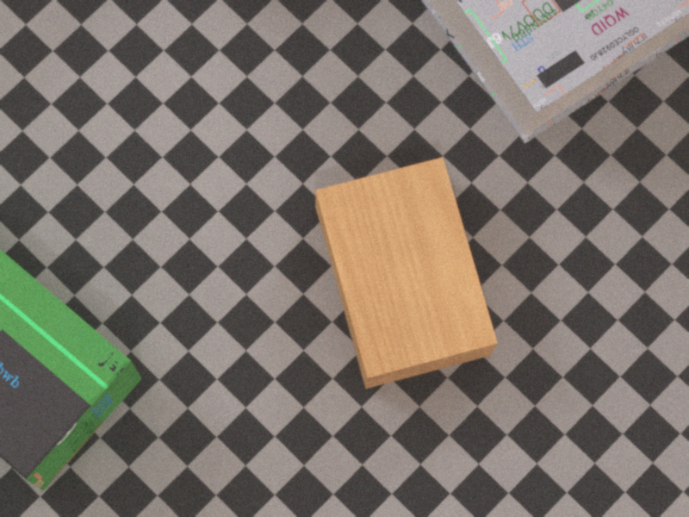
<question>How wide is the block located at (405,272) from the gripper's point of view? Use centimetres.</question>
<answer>The width of the block located at (405,272) is 4.2 centimeters.</answer>
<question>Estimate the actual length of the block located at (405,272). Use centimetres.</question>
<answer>Measured along its longest side, the block located at (405,272) is about 6.3 centimeters.</answer>
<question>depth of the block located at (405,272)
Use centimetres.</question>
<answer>The z-distance from the camera to the block located at (405,272) is 55.9 centimeters.</answer>
